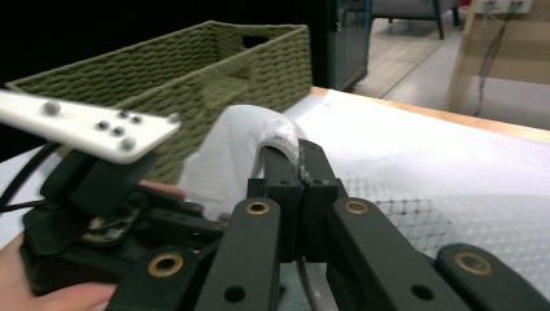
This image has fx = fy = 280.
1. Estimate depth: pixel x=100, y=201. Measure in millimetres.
136 mm
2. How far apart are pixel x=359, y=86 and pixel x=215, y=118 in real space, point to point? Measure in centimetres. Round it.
186 cm
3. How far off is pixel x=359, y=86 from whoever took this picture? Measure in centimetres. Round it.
204 cm
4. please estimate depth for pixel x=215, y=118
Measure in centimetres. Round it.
37 cm
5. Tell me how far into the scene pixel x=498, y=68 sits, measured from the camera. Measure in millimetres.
1187 mm
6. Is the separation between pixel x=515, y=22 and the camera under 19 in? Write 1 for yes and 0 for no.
0
